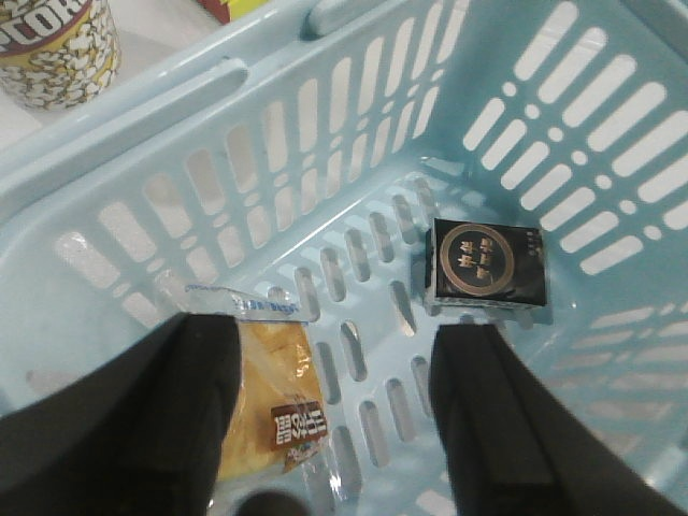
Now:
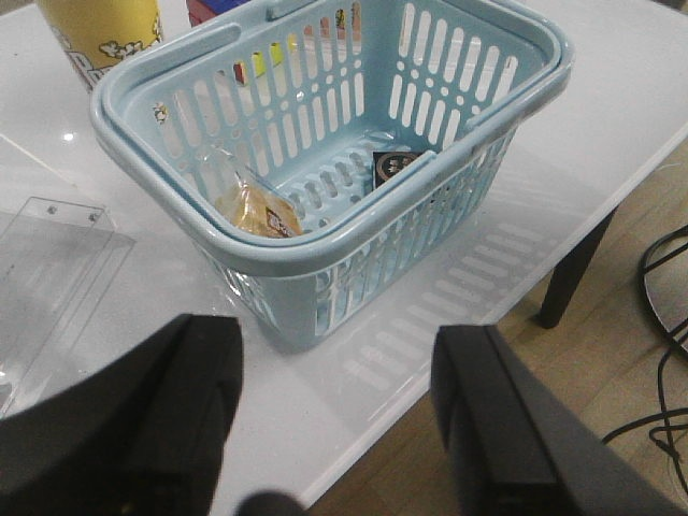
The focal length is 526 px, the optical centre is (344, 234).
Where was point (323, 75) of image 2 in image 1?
[379, 104]
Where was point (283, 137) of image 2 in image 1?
[298, 197]
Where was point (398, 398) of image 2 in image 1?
out of view
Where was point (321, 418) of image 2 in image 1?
out of view
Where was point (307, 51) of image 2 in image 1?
[366, 77]
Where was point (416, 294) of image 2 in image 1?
hidden
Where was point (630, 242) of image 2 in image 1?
hidden
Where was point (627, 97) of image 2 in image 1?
out of view
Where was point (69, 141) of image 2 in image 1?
out of view
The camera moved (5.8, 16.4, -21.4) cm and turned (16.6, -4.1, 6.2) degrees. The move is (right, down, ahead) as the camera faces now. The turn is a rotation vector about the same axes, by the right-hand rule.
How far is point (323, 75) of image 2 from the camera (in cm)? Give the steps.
Same point in image 1: (379, 104)
Lens distortion: small
With the camera's turn undone = (379, 104) rotated by (-16.6, 4.1, -6.2) degrees = (410, 253)
Disparity in y = 253 − 75 = 178 px
Pixels from centre = 253 − 234 = 19 px
Depth = (focal length × move down − pixels from centre × move ahead) / disparity = (526 × 16.4 − 19 × (-21.4)) / 178 = (8626.4 − (-406.6)) / 178 = 9033 / 178 = 50.7 cm
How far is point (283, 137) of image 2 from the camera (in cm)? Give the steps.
Same point in image 1: (298, 197)
Lens distortion: small
With the camera's turn undone = (298, 197) rotated by (-16.6, 4.1, -6.2) degrees = (340, 354)
Disparity in y = 354 − 137 = 217 px
Pixels from centre = 354 − 234 = 120 px
Depth = (focal length × move down − pixels from centre × move ahead) / disparity = (526 × 16.4 − 120 × (-21.4)) / 217 = (8626.4 − (-2568)) / 217 = 11194.4 / 217 = 51.6 cm
